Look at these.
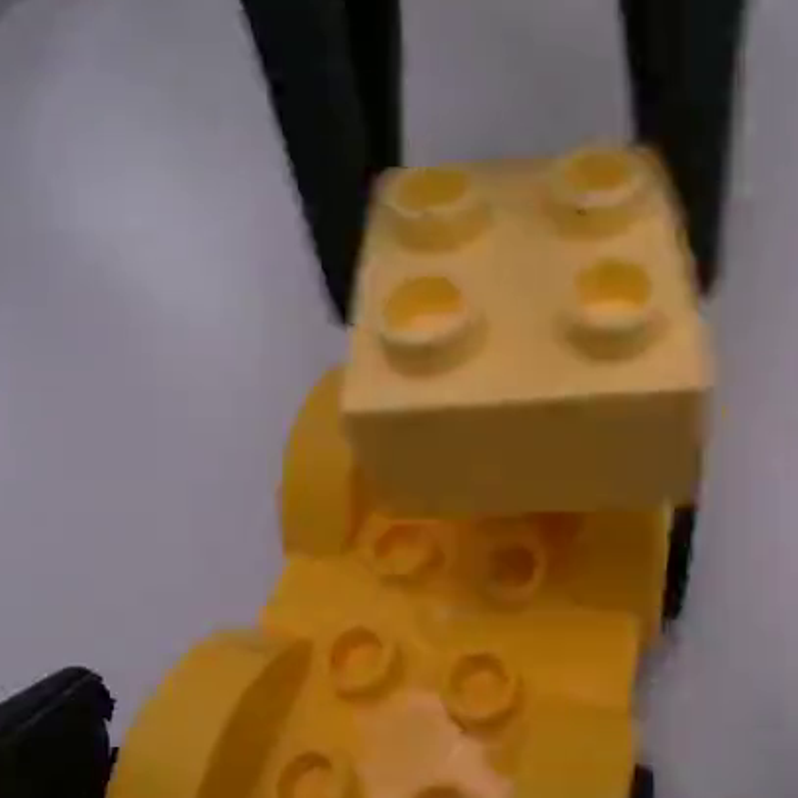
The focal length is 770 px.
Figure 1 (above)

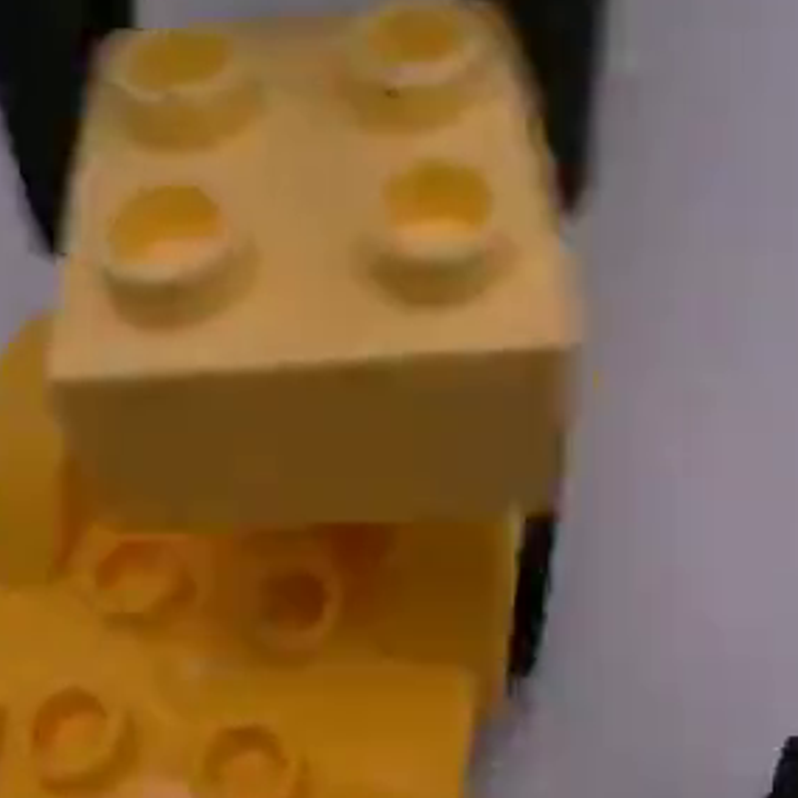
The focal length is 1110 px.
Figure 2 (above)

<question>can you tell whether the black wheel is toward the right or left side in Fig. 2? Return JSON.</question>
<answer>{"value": "right"}</answer>
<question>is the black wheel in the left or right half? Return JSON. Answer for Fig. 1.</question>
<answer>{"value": "right"}</answer>
